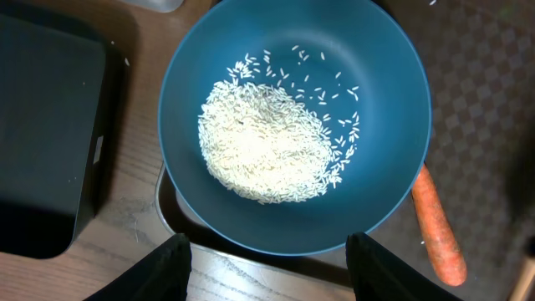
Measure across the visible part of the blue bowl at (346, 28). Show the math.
Actual size ~ 20.0 cm
Edge pixels: (159, 127), (430, 127)
Size in pixels = 430 - 159 = 271 px
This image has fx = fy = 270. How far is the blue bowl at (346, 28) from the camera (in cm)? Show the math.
Distance from the camera = focal length * actual size / size in pixels = 270 * 20.0 / 271 = 19.9 cm
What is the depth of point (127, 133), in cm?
24.1
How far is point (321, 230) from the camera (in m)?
0.228
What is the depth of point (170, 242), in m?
0.083
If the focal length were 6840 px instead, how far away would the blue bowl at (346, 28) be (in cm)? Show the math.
Distance from the camera = focal length * actual size / size in pixels = 6840 * 20.0 / 271 = 504.8 cm
